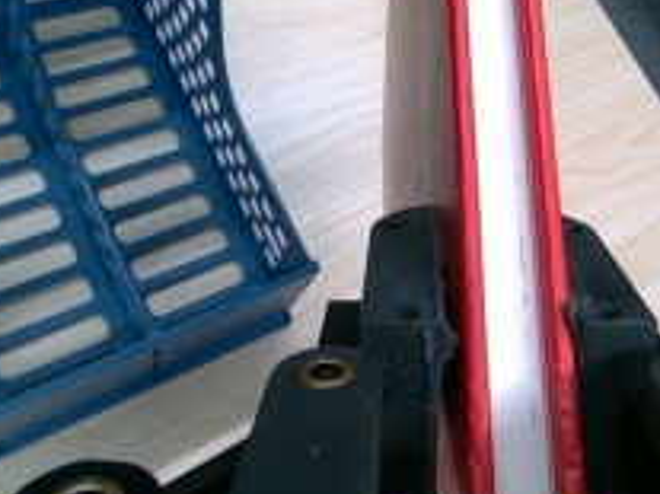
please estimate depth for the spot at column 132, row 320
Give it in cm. Approx. 40.6 cm.
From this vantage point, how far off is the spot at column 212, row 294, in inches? Approx. 16.8 in.
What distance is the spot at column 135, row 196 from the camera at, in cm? Approx. 43.6 cm.
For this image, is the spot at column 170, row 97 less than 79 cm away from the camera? Yes.
